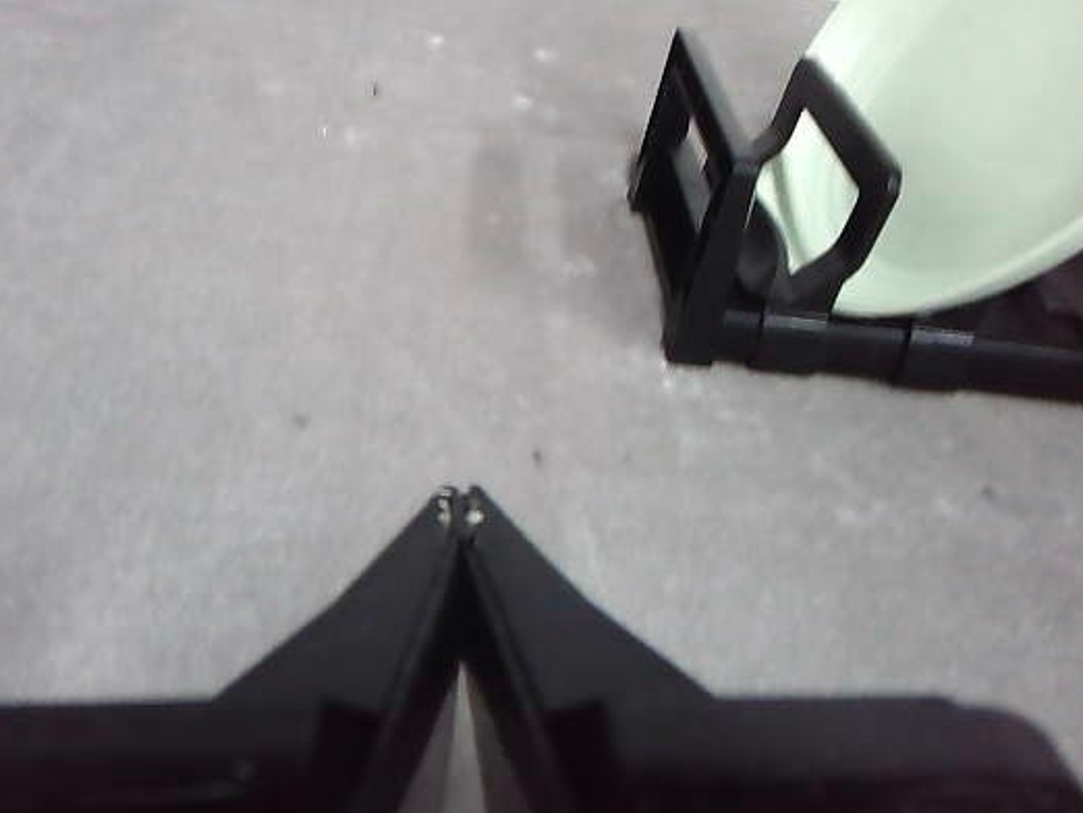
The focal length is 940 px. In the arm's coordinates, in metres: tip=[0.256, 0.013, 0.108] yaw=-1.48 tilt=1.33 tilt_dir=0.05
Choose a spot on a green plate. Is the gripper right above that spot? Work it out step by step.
Green plate: pixel (974, 121)
Spot straight below the gripper: below the image
Gap right in the image ≈ 0.191 m
Gap up in the image ≈ 0.233 m
Image right, in the arm's axes = (cos(yaw), sin(yaw)) = (cos(-1.48), sin(-1.48)) = (0.091, -0.996)
Image up, in the arm's axes = (-sin(yaw), cos(yaw)) = (0.996, 0.091)
Move = gap right × image right + gap up × image up = 0.191 × (0.091, -0.996) + 0.233 × (0.996, 0.091) = (0.249, -0.169) m
Goal = tip + move = (0.256, 0.013) + (0.249, -0.169) = (0.505, -0.156) m
Distance to move = √(0.249² + (-0.169)²) = 0.301 m
Lined up (within 0.02 m)? 0.301 ≥ 0.02, so no
